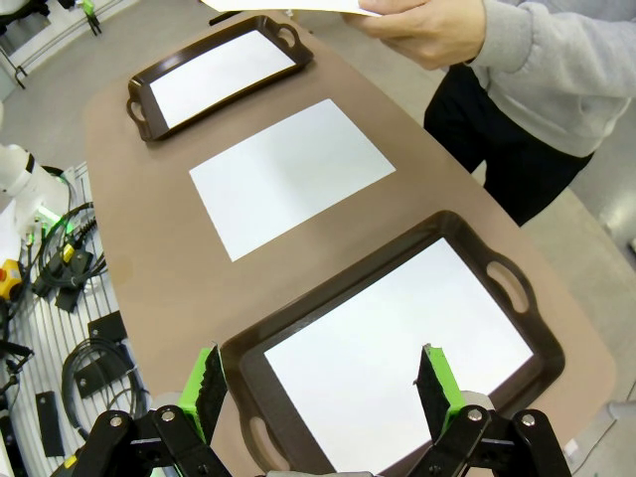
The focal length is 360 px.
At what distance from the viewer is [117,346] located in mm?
618

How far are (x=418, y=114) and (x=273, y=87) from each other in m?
1.340

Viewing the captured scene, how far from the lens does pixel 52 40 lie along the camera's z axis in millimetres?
2589

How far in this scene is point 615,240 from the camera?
137.5 cm

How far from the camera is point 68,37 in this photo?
8.816 ft

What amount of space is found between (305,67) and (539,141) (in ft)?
1.652

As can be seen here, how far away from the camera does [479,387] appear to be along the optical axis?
40.4 cm

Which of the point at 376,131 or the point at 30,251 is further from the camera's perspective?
the point at 30,251

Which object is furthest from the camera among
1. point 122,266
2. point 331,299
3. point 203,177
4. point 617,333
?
point 617,333

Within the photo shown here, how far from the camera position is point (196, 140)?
25.25 inches

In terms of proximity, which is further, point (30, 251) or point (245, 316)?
point (30, 251)

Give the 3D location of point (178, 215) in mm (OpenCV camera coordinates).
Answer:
(-239, -52, 574)

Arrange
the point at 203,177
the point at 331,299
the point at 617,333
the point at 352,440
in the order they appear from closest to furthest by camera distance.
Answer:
the point at 352,440, the point at 331,299, the point at 203,177, the point at 617,333

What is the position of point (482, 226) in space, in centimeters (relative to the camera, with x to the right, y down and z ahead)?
(24.7, -3.0, 50.5)

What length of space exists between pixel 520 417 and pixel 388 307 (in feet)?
1.256

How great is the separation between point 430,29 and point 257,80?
18.39 inches

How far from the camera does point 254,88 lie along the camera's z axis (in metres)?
0.661

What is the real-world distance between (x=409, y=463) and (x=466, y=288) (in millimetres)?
244

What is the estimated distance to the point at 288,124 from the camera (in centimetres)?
62.9

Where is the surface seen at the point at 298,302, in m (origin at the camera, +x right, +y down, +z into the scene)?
(-0.028, 0.078, 0.484)

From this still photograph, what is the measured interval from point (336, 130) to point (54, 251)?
735 millimetres

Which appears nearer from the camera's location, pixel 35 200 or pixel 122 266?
pixel 122 266

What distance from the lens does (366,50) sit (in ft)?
6.818
